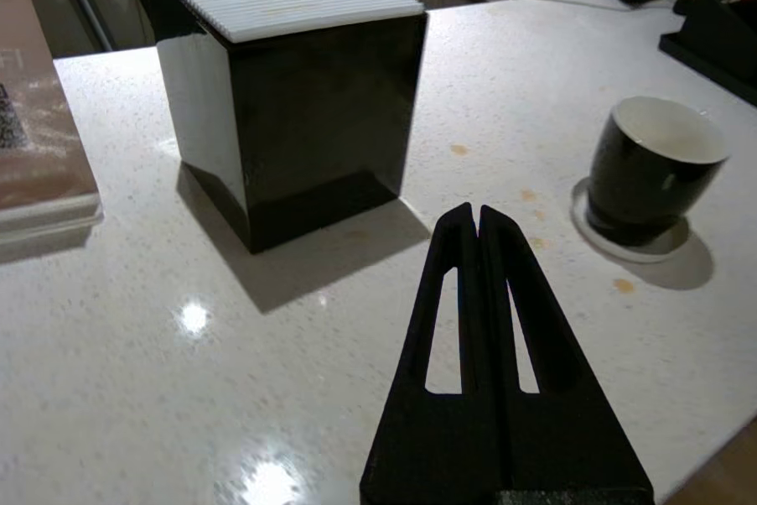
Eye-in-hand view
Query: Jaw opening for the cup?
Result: 0.08 m.
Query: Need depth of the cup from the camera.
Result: 0.39 m.
